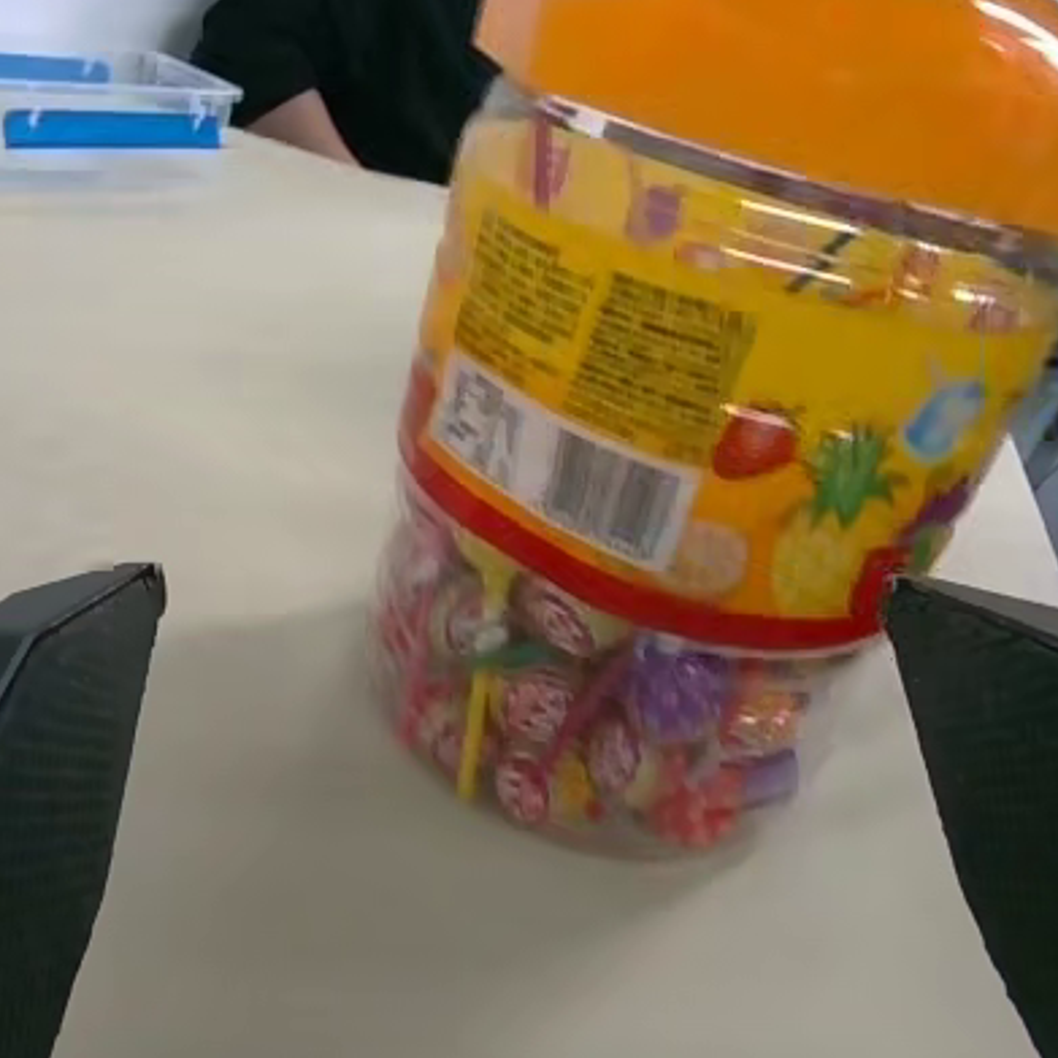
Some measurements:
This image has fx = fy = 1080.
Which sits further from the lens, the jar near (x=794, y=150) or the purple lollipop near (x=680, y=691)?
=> The purple lollipop.
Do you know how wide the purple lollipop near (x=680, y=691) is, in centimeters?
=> ~2.0 cm.
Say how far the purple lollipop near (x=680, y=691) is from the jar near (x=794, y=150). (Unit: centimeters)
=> ~10.2 cm.
